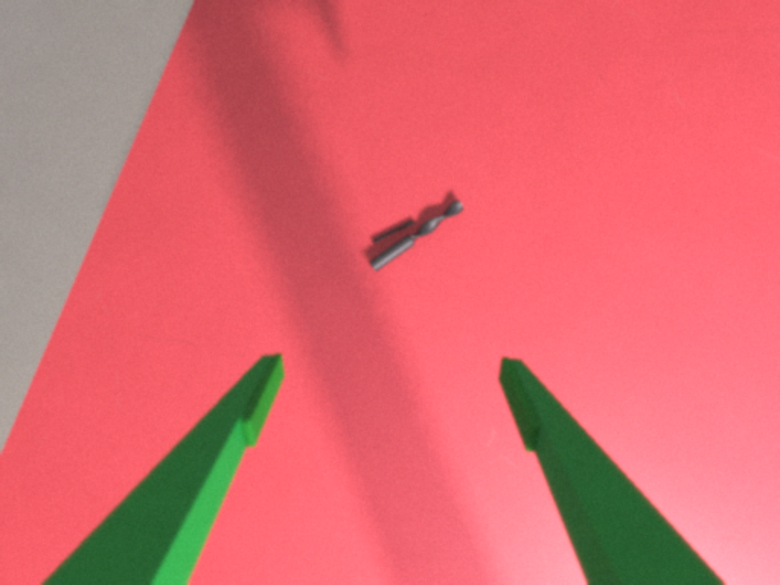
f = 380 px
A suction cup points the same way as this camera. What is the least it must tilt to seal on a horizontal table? 14°
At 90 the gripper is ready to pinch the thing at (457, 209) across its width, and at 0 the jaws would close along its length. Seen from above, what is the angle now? 35°
